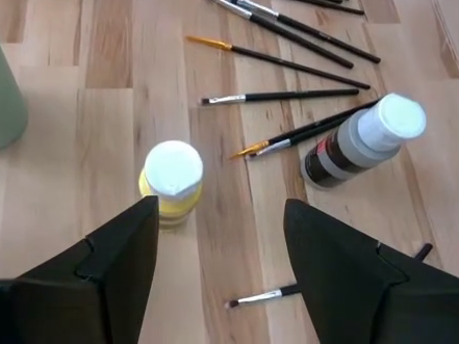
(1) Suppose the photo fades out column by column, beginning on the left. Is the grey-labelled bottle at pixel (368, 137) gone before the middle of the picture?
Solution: no
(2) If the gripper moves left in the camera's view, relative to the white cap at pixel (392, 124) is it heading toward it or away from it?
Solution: away from it
